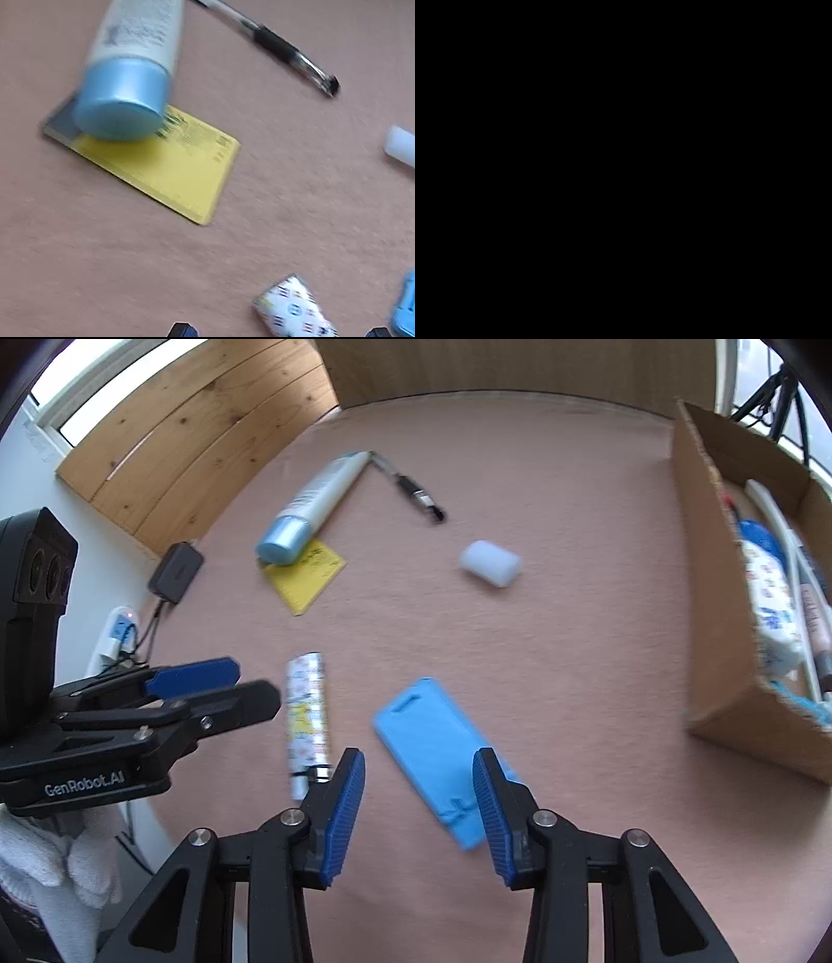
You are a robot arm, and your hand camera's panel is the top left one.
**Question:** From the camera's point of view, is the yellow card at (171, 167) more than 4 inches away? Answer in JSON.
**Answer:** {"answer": true}

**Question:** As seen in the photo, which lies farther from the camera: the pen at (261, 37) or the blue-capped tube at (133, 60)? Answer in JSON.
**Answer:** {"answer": "pen"}

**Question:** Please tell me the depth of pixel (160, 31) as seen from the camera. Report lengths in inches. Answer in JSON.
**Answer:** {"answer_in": 7}

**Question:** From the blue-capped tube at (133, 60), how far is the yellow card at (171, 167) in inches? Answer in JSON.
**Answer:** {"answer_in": 2}

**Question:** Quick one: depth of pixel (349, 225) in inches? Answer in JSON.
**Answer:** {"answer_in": 7}

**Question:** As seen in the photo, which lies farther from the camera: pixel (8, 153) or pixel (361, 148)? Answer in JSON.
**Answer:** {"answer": "pixel (361, 148)"}

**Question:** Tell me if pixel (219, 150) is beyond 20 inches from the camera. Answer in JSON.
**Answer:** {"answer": false}

